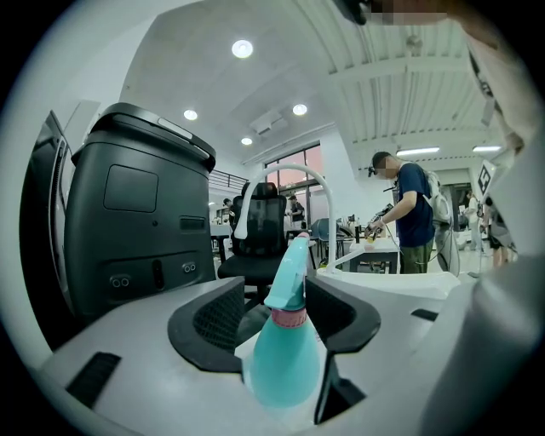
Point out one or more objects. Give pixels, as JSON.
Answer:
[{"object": "spray bottle", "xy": [287, 353]}]

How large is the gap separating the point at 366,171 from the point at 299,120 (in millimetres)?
3212

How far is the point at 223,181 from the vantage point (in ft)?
19.799

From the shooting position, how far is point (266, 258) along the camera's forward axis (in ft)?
3.161

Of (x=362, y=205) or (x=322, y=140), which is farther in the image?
(x=322, y=140)

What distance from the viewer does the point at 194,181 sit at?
44.4cm

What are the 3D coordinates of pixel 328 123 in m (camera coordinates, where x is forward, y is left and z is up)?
(4.278, -2.166, 3.757)

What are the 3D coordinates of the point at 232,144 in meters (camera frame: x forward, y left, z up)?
(5.877, 2.107, 3.723)

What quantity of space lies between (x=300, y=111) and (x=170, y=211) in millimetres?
5292

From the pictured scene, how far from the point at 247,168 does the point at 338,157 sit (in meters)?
5.228

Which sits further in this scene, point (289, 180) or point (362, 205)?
point (289, 180)

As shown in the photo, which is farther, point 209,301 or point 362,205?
point 362,205

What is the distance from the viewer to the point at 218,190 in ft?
18.886

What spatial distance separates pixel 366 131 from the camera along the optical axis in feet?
6.758

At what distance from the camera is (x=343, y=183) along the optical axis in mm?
4262

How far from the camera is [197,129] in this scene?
14.093 feet

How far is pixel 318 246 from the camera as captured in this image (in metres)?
2.575

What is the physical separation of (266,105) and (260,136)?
1.774m
